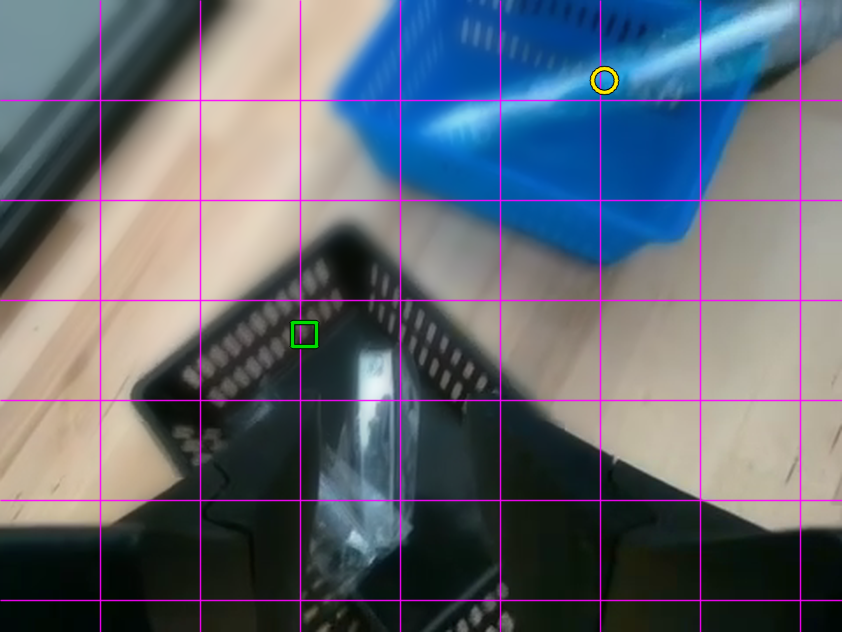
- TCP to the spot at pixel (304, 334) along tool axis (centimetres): 14.5
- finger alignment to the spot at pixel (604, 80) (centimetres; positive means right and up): [10.1, 7.0]
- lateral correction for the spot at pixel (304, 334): left
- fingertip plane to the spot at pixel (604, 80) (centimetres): 16.8
